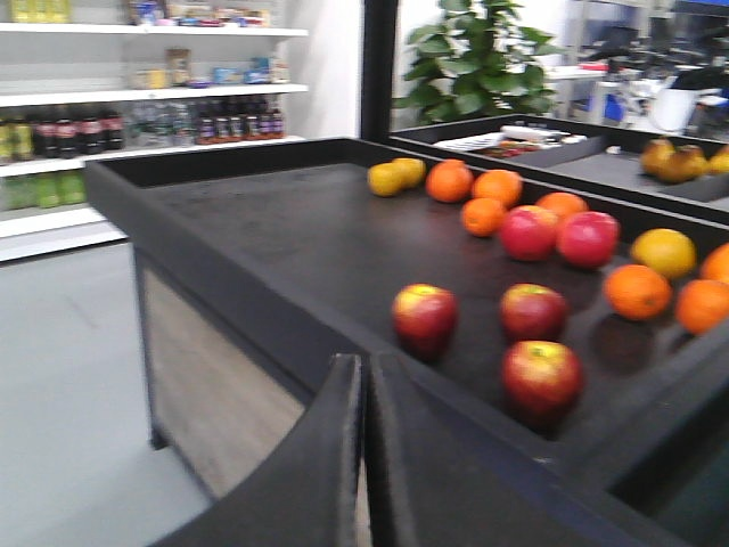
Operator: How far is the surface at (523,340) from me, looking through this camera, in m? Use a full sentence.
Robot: Relative to the camera, the surface at (523,340) sits at a depth of 0.63 m.
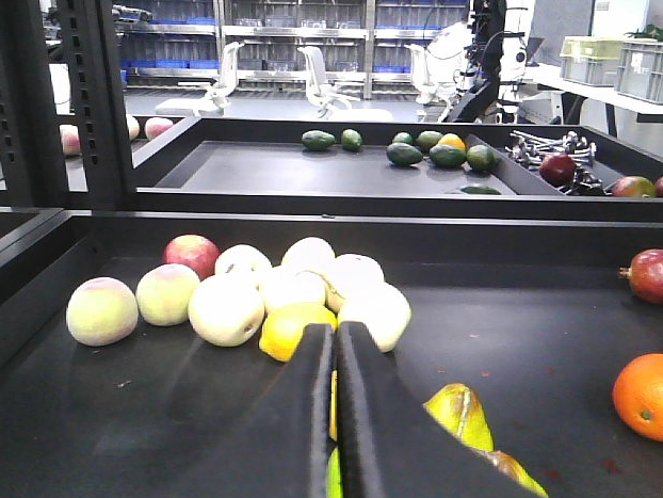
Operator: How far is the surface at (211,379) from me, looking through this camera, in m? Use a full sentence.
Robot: Relative to the camera, the surface at (211,379) sits at a depth of 0.57 m.
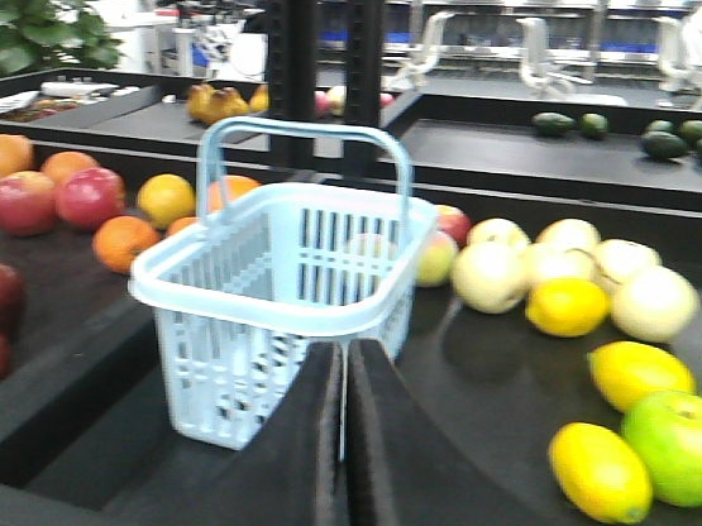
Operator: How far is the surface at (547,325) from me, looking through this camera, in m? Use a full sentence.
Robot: Relative to the camera, the surface at (547,325) sits at a depth of 0.68 m.
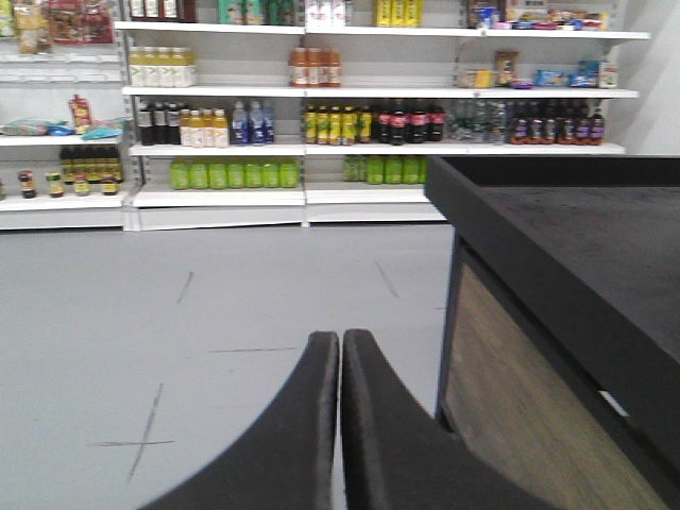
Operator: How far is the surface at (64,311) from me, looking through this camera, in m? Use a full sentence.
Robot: Relative to the camera, the surface at (64,311) sits at a depth of 1.96 m.
